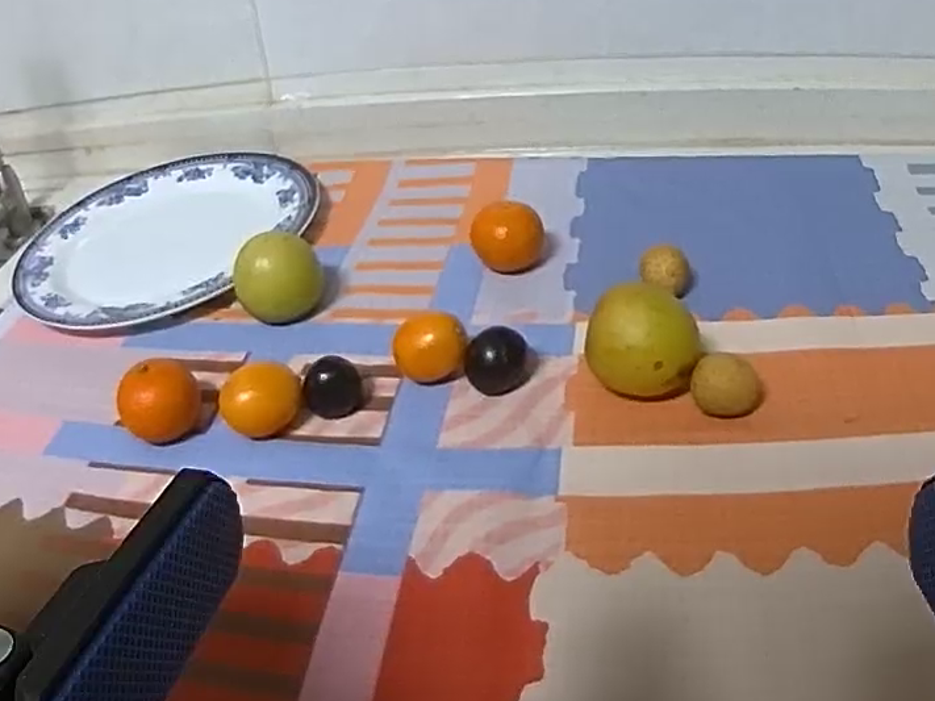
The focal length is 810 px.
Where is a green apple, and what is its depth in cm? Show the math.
Location: (275, 276)
Edges: (262, 232), (292, 322)
Span in pixels = √((292 - 262)² + (322 - 232)²) = 95 px
Actual span ≈ 4.9 cm
Distance = focal length · actual span / span in pixels = 810 · 4.9 / 95 = 41.8 cm
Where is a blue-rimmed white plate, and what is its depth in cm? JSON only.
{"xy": [65, 295], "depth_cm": 43.2}
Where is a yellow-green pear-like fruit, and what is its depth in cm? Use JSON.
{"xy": [642, 341], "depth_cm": 32.6}
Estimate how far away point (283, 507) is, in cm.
29.7
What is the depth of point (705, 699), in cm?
21.9
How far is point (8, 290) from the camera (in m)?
0.46
